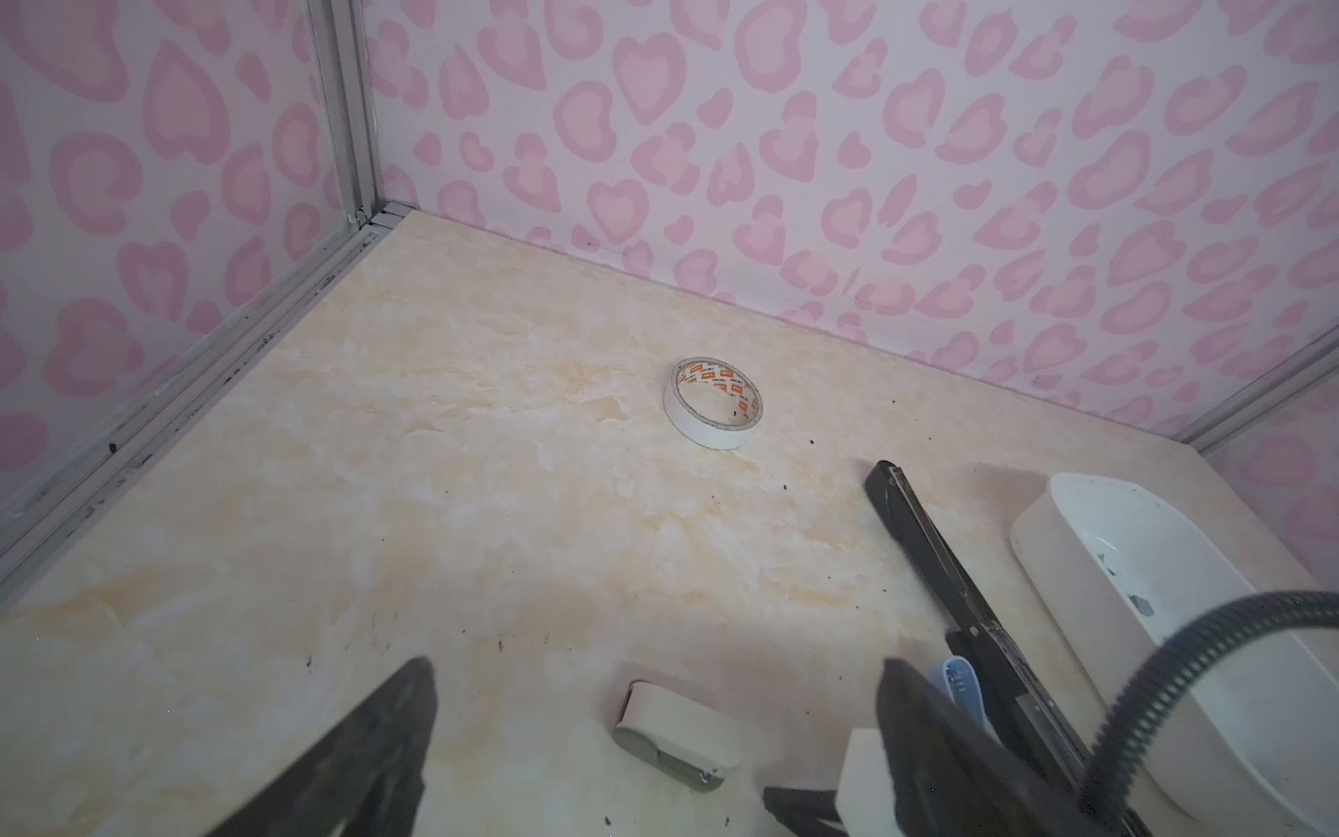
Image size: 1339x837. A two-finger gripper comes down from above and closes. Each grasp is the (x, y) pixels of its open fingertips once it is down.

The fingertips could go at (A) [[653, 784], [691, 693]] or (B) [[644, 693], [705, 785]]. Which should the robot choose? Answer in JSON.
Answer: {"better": "A", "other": "too_narrow"}

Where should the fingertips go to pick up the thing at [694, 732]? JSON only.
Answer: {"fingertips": [[662, 797], [683, 686]]}

